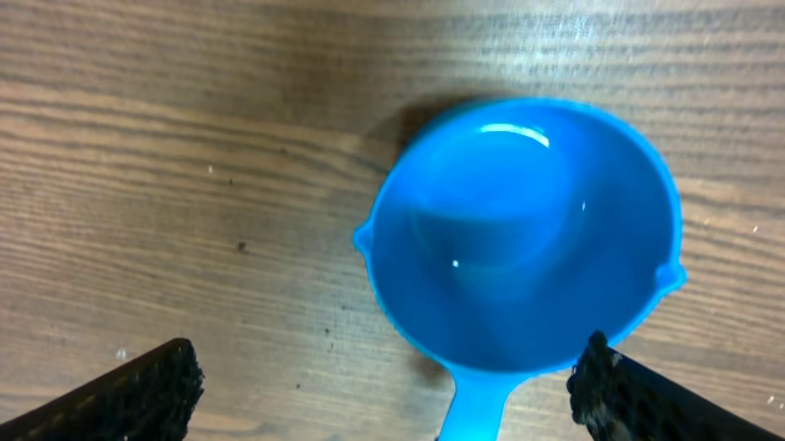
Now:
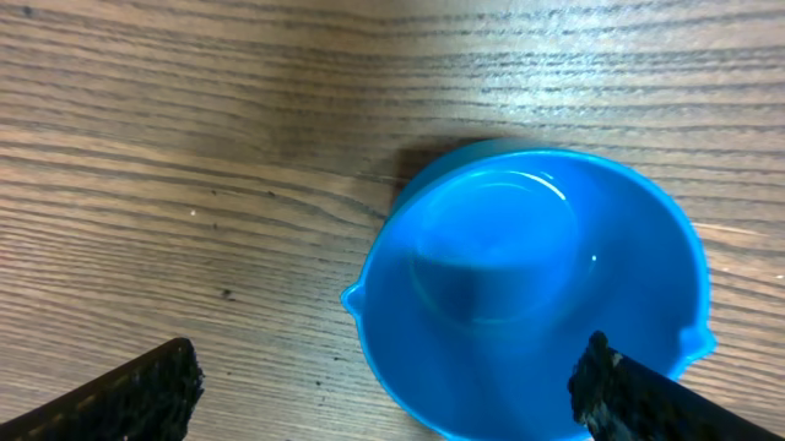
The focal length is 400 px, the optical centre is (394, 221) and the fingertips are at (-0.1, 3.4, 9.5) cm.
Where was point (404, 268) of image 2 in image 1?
[406, 216]
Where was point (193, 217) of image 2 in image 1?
[210, 174]
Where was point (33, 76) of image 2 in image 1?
[58, 38]
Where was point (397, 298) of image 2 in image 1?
[400, 245]
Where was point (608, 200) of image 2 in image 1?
[597, 152]
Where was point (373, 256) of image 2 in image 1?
[380, 201]
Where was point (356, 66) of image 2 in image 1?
[364, 28]
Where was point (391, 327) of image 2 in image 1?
[396, 270]
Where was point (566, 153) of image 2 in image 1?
[555, 102]
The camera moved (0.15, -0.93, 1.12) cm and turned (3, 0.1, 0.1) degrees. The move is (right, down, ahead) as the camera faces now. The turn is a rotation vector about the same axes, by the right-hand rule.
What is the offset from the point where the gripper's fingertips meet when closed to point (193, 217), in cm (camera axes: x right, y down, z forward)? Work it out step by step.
Same point in image 1: (210, 174)
Lens distortion: small
Corrected for the turn = (210, 174) rotated by (-3, -0.1, -0.1) degrees = (210, 195)
Shift in y = 195 − 217 = -22 px
Pixels from centre = 195 − 221 = -26 px
Depth = (focal length × move down − pixels from centre × move ahead) ÷ shift = (400 × (-0.93) − (-26) × 1.12) ÷ (-22) = (-372 − (-29.12)) ÷ (-22) = -342.88 ÷ (-22) = 15.6 cm
Right of the camera = (x − centre x) × depth ÷ focal length = (193 − 394) × 15.6 ÷ 400 = -7.8 cm
Down from the camera = (y − centre y) × depth ÷ focal length = (217 − 221) × 15.6 ÷ 400 = -0.2 cm
Offset = (right, down, depth) − fingertips = (-7.8, -0.2, 15.6) − (-0.1, 3.4, 9.5) = (-7.7, -3.6, 6.1) cm
Between the fingers? no
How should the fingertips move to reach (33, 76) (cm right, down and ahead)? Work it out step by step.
Same point in image 1: (58, 38)
Lens distortion: small
Corrected for the turn = (58, 38) rotated by (-3, -0.1, -0.1) degrees = (64, 63)
Shift in x = 64 − 33 = 31 px
Pixels from centre = 64 − 394 = -330 px
Depth = (focal length × move right − pixels from centre × move ahead) ÷ shift = (400 × 0.15 − (-330) × 1.12) ÷ 31 = (60 − (-369.6)) ÷ 31 = 429.6 ÷ 31 = 13.9 cm
Right of the camera ≈ -12.7 cm
Down from the camera ≈ -5.1 cm
Offset = (right, down, depth) − fingertips = (-12.7, -5.1, 13.9) − (-0.1, 3.4, 9.5) = (-12.6, -8.5, 4.4) cm
Between the fingers? no
